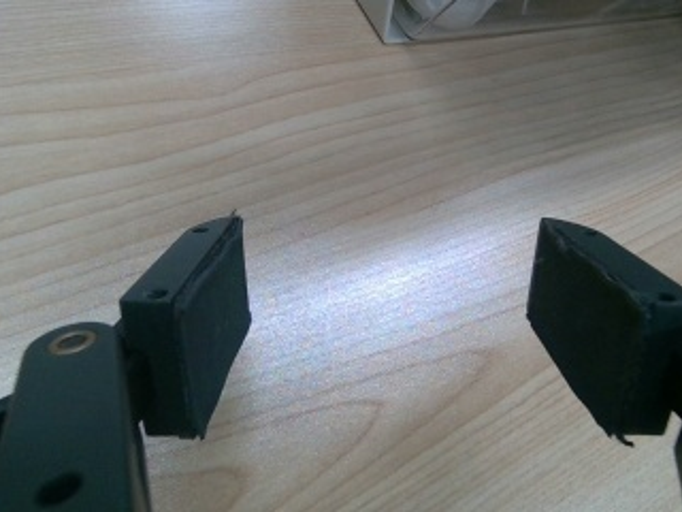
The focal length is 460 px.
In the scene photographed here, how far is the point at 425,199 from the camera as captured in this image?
16.6 cm

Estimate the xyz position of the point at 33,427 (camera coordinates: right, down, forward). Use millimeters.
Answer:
(-37, 21, 56)

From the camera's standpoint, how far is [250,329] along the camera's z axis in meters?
0.131

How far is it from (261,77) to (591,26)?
0.192 m

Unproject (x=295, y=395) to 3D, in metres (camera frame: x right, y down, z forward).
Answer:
(-0.012, 0.038, 0.125)

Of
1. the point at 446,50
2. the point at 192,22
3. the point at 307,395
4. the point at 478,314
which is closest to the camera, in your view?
the point at 307,395

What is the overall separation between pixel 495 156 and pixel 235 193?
0.341 ft

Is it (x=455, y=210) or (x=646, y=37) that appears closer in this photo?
(x=455, y=210)

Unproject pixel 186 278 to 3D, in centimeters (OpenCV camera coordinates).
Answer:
(-2.5, 0.4, 7.7)

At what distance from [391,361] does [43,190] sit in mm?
115

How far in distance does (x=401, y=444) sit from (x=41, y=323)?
0.100m

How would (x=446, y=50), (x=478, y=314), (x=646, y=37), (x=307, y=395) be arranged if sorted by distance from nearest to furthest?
(x=307, y=395)
(x=478, y=314)
(x=446, y=50)
(x=646, y=37)

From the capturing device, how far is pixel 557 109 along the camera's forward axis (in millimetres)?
207

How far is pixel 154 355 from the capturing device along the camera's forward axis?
74 mm

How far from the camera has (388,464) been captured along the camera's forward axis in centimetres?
12.1

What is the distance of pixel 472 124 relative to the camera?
0.190 metres

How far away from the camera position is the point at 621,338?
2.88 inches

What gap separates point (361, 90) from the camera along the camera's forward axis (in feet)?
0.613

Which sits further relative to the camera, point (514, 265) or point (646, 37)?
point (646, 37)

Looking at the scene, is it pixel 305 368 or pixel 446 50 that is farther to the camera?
pixel 446 50

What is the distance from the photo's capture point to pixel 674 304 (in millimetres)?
66

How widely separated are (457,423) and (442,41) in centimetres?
17.0

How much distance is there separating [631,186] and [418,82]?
0.102m
